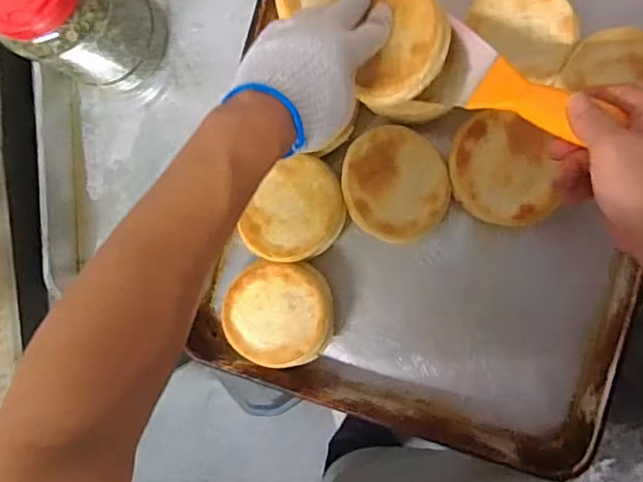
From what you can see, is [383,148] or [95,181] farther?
[95,181]

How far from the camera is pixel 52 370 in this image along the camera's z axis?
282 millimetres

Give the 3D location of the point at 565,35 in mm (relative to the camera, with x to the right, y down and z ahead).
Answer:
(217, -182, 500)

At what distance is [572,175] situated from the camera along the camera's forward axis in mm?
427

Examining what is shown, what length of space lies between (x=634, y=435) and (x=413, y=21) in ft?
3.911

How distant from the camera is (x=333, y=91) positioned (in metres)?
0.402

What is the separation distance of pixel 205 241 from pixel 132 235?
0.044 metres

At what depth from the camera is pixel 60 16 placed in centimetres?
52.0

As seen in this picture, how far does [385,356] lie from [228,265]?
0.191 metres

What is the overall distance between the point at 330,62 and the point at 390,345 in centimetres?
29.4

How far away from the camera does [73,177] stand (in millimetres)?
692

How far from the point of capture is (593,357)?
529mm

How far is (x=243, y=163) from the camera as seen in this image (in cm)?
35.8

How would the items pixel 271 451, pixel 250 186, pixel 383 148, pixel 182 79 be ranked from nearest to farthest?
pixel 250 186
pixel 383 148
pixel 182 79
pixel 271 451

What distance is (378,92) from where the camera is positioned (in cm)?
48.3

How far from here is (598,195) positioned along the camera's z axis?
0.379 m

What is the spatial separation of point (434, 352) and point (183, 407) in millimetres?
1148

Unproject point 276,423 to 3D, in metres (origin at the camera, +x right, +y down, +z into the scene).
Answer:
(-0.123, 0.495, 1.514)

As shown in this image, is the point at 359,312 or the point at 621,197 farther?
the point at 359,312

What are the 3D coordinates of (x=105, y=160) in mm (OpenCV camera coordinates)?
(-264, -98, 680)

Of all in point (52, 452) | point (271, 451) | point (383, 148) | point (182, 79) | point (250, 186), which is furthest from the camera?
point (271, 451)

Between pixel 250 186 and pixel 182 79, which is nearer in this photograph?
pixel 250 186

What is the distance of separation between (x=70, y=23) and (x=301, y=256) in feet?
1.024
